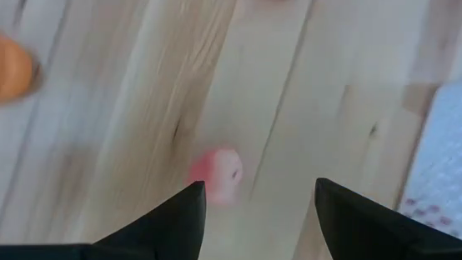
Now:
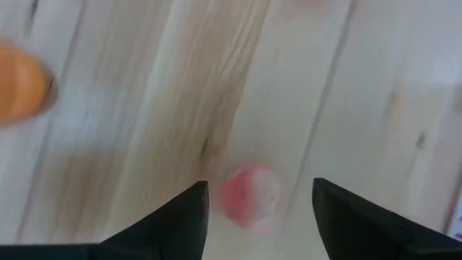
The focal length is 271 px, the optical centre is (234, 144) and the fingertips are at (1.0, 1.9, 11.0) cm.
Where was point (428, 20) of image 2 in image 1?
[379, 24]
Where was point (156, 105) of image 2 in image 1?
[132, 93]
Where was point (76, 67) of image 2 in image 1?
[60, 57]
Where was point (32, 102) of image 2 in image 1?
[19, 85]
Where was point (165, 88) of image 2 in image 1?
[141, 78]
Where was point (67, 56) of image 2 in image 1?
[52, 46]
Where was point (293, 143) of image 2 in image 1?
[257, 129]
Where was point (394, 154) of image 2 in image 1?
[349, 142]
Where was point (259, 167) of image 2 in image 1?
[226, 150]
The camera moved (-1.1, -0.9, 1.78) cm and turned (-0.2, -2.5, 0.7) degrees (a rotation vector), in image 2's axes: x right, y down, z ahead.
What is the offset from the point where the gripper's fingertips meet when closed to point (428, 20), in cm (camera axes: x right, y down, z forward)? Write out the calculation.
In image 1: (379, 24)
Lens distortion: small
Without the rotation = (379, 24) rotated by (0.2, 2.5, -0.7) degrees = (393, 18)
Shift in x = 393 - 428 = -35 px
Pixels from centre = 393 - 234 = 159 px
Depth = (focal length · move right - pixels from centre · move ahead) / shift = (271 · (-1.1) - 159 · 1.78) / (-35) = (-298.1 - 283.02) / (-35) = -581.12 / (-35) = 16.6 cm
Right of the camera ≈ 12.0 cm
Down from the camera ≈ -7.7 cm
Offset = (right, down, depth) - fingertips = (12.0, -7.7, 16.6) - (1.0, 1.9, 11.0) = (11.0, -9.6, 5.6) cm
If I closed now, would that point be between the fingertips? no
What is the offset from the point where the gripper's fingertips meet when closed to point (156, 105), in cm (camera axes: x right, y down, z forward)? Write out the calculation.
In image 1: (132, 93)
Lens distortion: small
Without the rotation = (132, 93) rotated by (0.2, 2.5, -0.7) degrees = (145, 94)
Shift in x = 145 - 156 = -11 px
Pixels from centre = 145 - 234 = -89 px
Depth = (focal length · move right - pixels from centre · move ahead) / shift = (271 · (-1.1) - (-89) · 1.78) / (-11) = (-298.1 - (-158.42)) / (-11) = -139.68 / (-11) = 12.7 cm
Right of the camera = (x - centre x) · depth / focal length = (156 - 234) · 12.7 / 271 = -3.7 cm
Down from the camera = (y - centre y) · depth / focal length = (105 - 144) · 12.7 / 271 = -1.8 cm
Offset = (right, down, depth) - fingertips = (-3.7, -1.8, 12.7) - (1.0, 1.9, 11.0) = (-4.7, -3.7, 1.7) cm
If I closed now, would that point be between the fingertips? no
